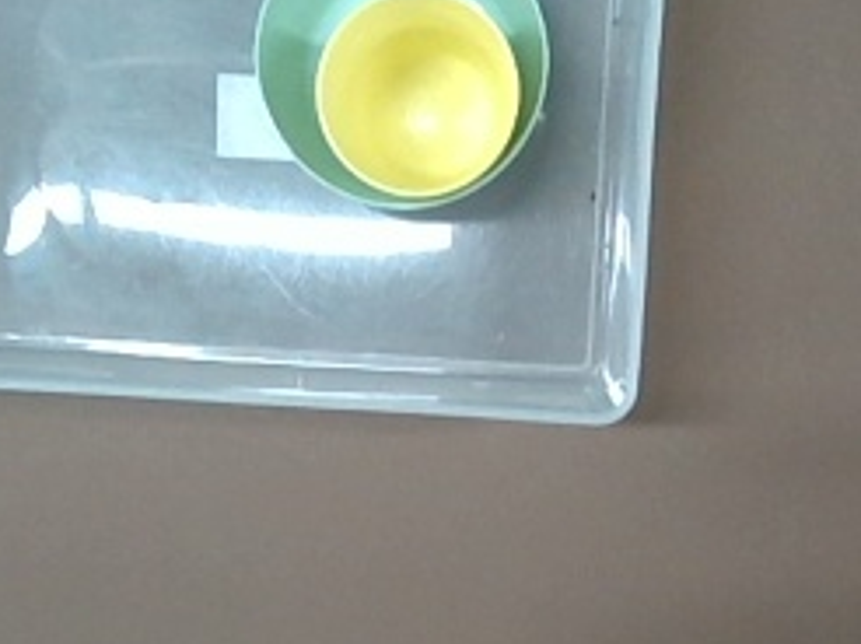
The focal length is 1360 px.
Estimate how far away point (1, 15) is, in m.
0.58
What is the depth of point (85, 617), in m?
0.62
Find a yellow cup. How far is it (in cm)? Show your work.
Position in the image: (421, 92)
Opposite edges: (316, 92), (519, 92)
Span in pixels = 519 - 316 = 203 px
Physical span ≈ 8.4 cm
Distance from the camera = focal length · physical span / span in pixels = 1360 · 8.4 / 203 = 56.3 cm
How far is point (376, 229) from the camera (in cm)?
60.5
